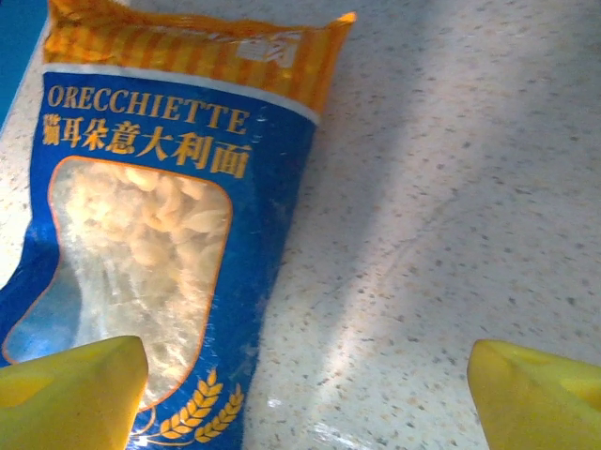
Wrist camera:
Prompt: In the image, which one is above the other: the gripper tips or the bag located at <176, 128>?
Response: the bag located at <176, 128>

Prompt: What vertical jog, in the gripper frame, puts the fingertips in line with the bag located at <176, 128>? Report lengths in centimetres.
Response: 3.5 up

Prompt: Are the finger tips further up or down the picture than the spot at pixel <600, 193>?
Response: down

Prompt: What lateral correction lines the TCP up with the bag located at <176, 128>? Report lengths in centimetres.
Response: 6.2 left

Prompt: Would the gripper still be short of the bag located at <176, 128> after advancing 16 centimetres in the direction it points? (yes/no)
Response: no

